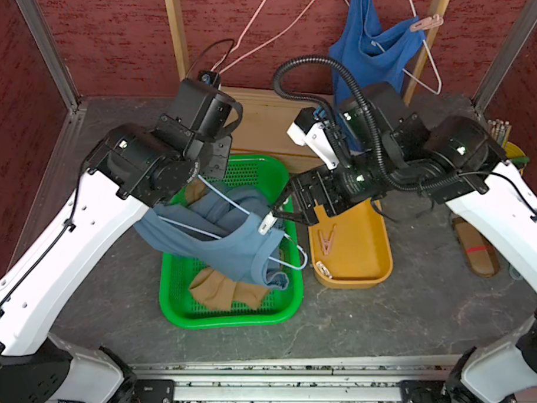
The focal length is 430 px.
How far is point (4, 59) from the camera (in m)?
0.941
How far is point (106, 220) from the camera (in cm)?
41.9
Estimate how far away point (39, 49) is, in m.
1.095
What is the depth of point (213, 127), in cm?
50.4
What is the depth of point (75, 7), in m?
1.035
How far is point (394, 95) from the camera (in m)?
0.484
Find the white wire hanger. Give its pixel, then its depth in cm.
(438, 91), 74.4 cm
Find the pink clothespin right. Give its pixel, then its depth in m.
(428, 22), 0.727 m
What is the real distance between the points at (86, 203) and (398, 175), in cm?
32.3
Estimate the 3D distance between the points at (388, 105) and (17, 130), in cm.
87.5
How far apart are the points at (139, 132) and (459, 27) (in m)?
0.929
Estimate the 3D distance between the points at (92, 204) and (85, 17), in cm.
78.3
